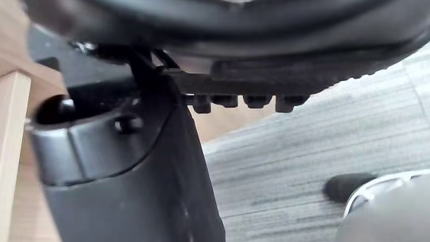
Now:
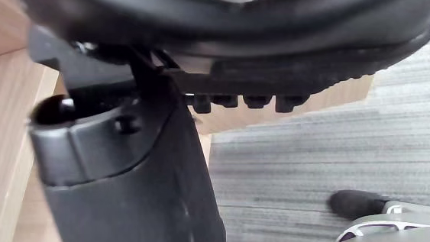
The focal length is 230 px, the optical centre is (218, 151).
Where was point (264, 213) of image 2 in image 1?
[264, 215]
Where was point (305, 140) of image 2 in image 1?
[289, 135]
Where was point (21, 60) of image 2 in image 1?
out of view
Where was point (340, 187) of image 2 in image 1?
[332, 174]
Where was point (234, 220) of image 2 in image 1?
[235, 229]
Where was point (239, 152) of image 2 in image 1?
[226, 159]
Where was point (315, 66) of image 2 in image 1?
on the gripper
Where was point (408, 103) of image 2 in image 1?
[376, 83]
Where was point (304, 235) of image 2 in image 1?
[308, 229]
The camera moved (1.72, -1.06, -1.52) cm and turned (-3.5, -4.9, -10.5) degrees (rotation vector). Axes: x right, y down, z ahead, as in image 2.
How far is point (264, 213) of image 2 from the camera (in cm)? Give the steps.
Match in image 1: (264, 215)
Lens distortion: small
Corrected for the turn = (264, 215) rotated by (3.5, 4.9, 10.5) degrees = (273, 210)
Disparity in x = 273 - 264 = 9 px, too small to triangulate
Depth by eye ≈ 59.1 cm
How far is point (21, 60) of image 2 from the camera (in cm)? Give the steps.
Match in image 1: out of view, so can't triangulate
Depth by eye ≈ 29.6 cm
